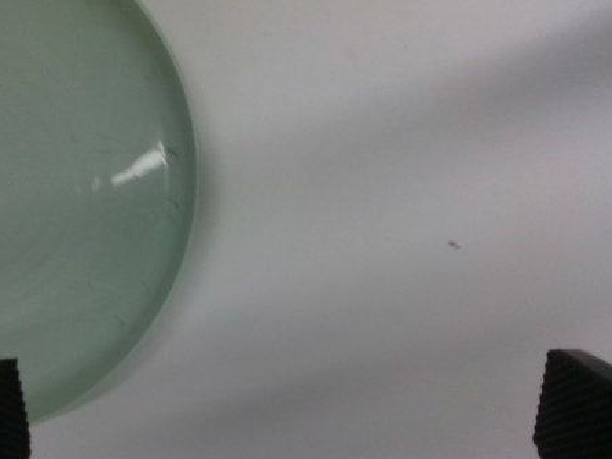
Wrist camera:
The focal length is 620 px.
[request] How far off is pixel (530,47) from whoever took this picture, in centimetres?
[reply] About 22.8 cm from the camera.
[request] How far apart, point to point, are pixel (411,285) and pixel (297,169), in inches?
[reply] That's roughly 2.3 in.
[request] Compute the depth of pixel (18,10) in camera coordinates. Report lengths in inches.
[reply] It's 8.7 in away.
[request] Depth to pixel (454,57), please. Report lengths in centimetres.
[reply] About 22.7 cm.
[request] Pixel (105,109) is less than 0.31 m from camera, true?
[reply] yes
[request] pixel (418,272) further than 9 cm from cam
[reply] yes
